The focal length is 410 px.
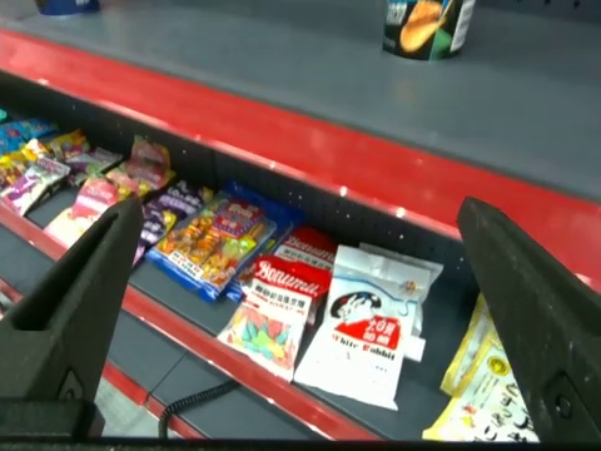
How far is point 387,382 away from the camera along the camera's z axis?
1.828 feet

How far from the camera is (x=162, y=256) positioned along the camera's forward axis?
2.260 ft

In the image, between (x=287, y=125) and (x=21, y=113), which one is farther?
(x=21, y=113)

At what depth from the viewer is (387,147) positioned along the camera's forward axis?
256 mm

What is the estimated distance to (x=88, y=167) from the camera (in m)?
0.905

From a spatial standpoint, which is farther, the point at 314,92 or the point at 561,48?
the point at 561,48

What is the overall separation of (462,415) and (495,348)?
0.376 ft

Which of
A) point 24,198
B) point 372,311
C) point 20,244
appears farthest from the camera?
point 20,244

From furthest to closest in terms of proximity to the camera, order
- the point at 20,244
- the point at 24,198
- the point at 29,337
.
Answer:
the point at 20,244 → the point at 24,198 → the point at 29,337

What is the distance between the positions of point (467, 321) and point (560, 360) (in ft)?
2.036

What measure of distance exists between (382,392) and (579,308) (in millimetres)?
511

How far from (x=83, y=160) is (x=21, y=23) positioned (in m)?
0.558

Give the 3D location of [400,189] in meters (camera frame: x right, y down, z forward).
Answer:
(0.061, -0.022, 0.260)

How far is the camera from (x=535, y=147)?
24.8 cm

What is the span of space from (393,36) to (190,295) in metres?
0.492

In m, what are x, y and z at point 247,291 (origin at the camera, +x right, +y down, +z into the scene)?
(-0.087, 0.108, 0.672)

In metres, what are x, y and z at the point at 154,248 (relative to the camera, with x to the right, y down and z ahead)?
(-0.254, 0.041, 0.702)

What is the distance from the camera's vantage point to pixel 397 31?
33.1 centimetres

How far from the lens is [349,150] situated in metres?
0.268

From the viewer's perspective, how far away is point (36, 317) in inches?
3.11

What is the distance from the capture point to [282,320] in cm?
60.8

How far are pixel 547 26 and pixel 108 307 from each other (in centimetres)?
48.1

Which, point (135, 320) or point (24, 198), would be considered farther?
point (135, 320)
